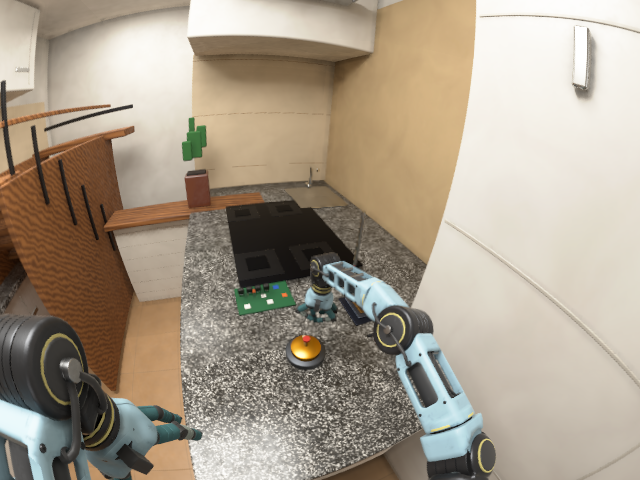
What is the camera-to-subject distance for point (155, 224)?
183.0 cm

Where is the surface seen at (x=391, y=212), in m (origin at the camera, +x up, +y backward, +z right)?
(0.194, -1.752, 0.505)

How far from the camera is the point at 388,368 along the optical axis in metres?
0.858

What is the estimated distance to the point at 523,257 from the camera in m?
0.479

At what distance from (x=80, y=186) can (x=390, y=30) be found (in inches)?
96.37

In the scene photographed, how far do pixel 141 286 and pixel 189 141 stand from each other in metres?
1.441

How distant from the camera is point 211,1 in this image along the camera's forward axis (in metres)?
0.996

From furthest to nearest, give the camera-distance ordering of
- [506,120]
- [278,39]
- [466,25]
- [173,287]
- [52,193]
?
[173,287]
[278,39]
[52,193]
[466,25]
[506,120]

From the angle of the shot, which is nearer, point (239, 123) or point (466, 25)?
point (466, 25)

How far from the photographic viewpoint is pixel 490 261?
1.889ft

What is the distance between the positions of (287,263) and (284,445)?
0.926 m

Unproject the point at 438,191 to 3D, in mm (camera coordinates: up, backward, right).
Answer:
(272, -1314, 665)

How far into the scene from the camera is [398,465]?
102.3 centimetres

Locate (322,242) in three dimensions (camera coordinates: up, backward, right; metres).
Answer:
(-0.015, -1.583, 0.015)

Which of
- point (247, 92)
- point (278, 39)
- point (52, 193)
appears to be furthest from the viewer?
point (247, 92)

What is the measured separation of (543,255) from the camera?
0.426m

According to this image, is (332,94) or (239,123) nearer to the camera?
(239,123)

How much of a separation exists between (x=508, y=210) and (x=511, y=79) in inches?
12.95

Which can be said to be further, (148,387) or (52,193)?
(148,387)

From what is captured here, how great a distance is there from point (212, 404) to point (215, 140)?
211.9cm

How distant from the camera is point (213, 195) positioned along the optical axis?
7.257 feet

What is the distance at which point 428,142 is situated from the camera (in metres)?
1.312

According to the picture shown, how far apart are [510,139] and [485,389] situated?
2.341 ft
